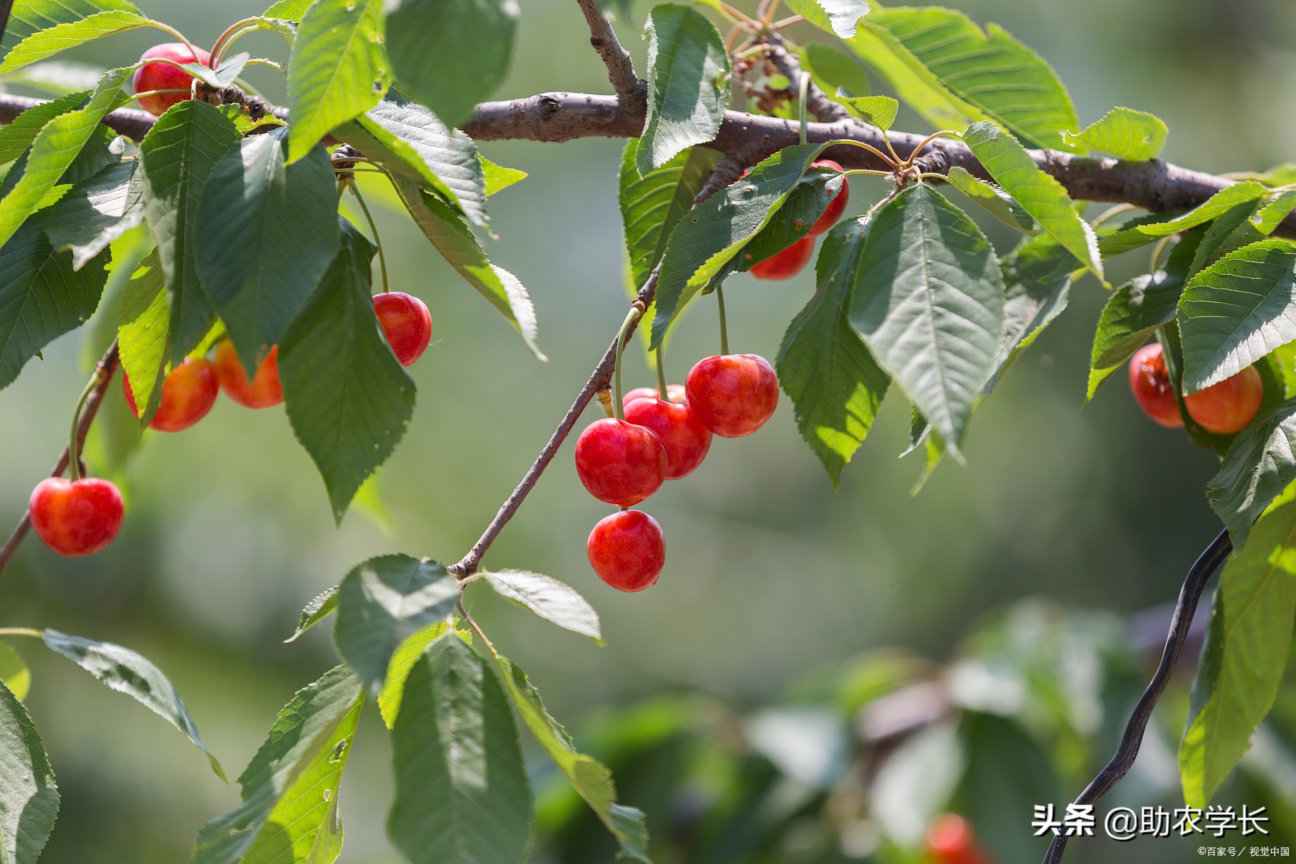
(1) How long is the red cherry at [181, 395] from one end to the other? Reply in plain English.
Solution: Roughly 2.1 centimeters at its longest.
(2) With the gripper opened to 5 centimeters, will the ripe red fruit at [75, 514] fit between the fingers? Return a boolean.
Solution: True
(3) I'm about to grab the cherry stem at [373, 230]. How wide is it? Reply in plain English.
Solution: Maybe 0.1 centimeters.
(4) For this image, determine the depth of the red cherry at [181, 395]. Reply in plain English.
Solution: 30.2 centimeters, roughly.
(5) How far into the scene is the ripe red fruit at [75, 514], counting from the camera? Reply in plain English.
Solution: 30.2 centimeters from the camera.
